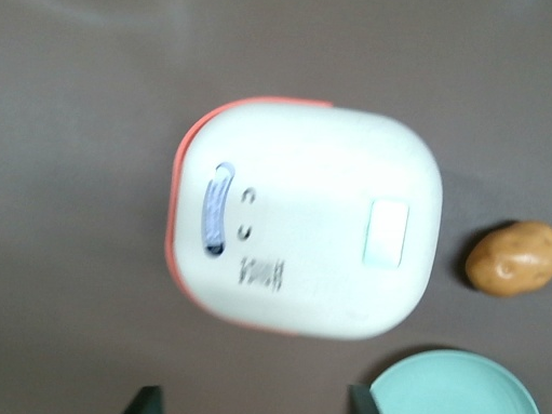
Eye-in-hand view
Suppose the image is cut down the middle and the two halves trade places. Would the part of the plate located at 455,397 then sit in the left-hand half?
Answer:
yes
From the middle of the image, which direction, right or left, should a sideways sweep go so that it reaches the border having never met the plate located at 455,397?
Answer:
left
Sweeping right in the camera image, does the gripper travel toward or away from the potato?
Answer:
toward
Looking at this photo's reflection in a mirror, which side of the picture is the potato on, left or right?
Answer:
left
